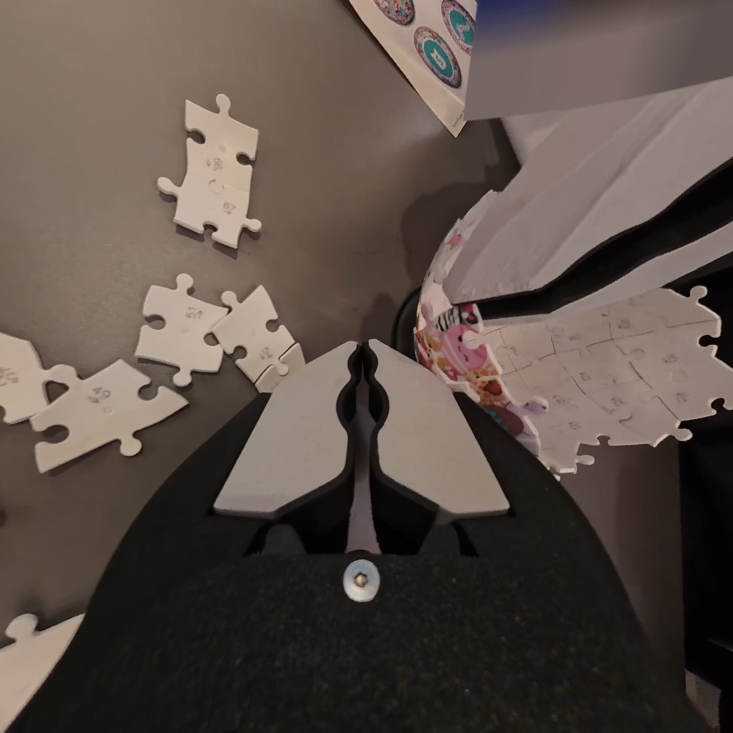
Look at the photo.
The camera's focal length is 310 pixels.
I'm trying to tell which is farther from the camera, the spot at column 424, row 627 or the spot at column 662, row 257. The spot at column 662, row 257.
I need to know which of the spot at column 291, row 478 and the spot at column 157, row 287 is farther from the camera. The spot at column 157, row 287.
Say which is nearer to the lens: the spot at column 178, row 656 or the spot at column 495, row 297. The spot at column 178, row 656.
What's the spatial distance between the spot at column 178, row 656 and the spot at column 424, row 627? 0.03 m.
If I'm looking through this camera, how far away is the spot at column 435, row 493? 0.07 m.
